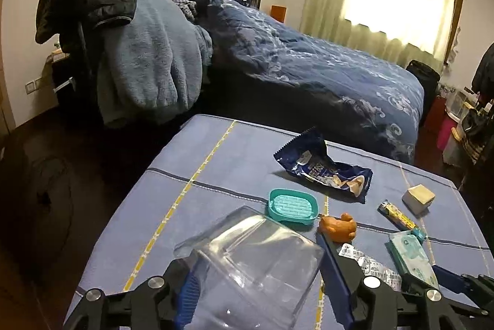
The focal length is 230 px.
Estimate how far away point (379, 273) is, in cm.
19.3
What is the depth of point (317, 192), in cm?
27.8
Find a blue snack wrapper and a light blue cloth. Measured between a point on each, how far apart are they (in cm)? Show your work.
Blue snack wrapper: pixel (303, 157), depth ≈ 30.2 cm
Light blue cloth: pixel (154, 59), depth ≈ 42.0 cm
Difference across the image ≈ 39.0 cm
Depth difference = 42.0 − 30.2 = 11.8 cm
Total distance = √(difference across the image² + depth difference²) = √(39.0² + 11.8²) = 40.7 cm
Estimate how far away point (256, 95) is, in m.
0.605
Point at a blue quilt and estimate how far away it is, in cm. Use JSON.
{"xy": [375, 95], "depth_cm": 49.4}
